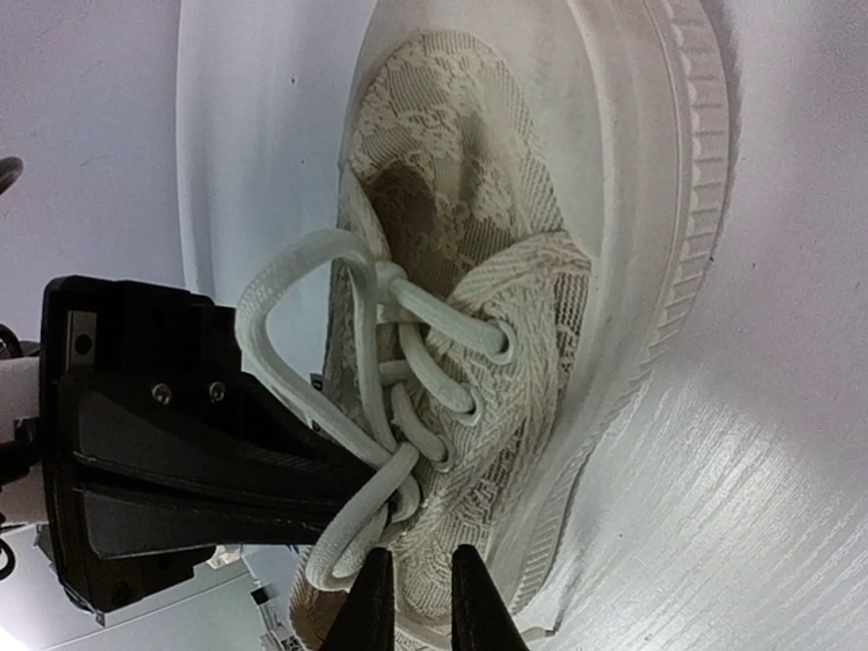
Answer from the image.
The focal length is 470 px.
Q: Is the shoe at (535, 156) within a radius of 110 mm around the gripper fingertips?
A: Yes
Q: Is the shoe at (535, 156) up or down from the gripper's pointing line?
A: Up
